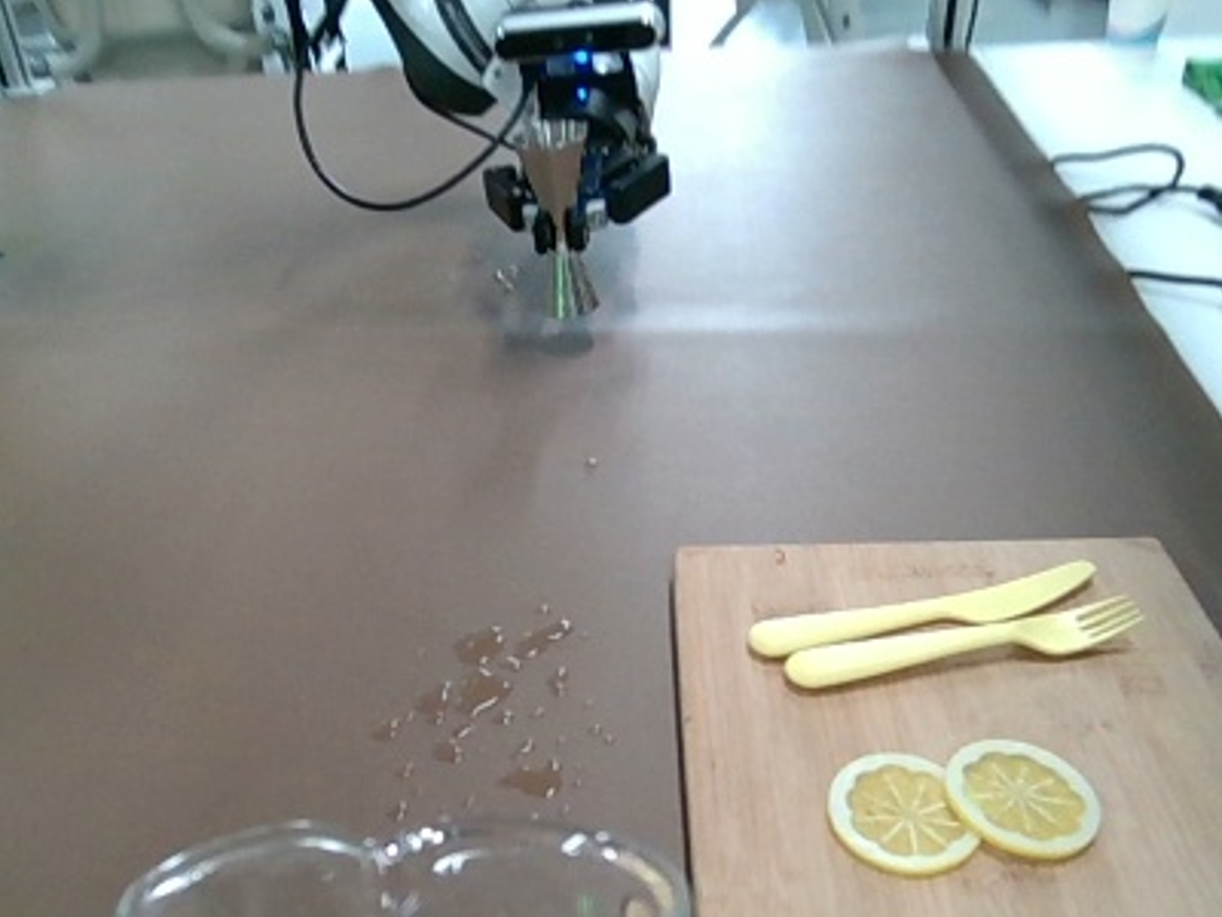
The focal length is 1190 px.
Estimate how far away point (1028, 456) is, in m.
0.678
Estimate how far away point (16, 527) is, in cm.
68.6
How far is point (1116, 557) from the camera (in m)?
0.569
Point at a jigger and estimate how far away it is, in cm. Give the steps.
Pixel: (554, 151)
Edge pixels: (552, 119), (567, 320)
Size in the image = sqrt((567 - 552)^2 + (320 - 119)^2) = 202 px
Physical size ≈ 13.6 cm
Distance = focal length * physical size / size in the image = 1190 * 13.6 / 202 = 80.1 cm
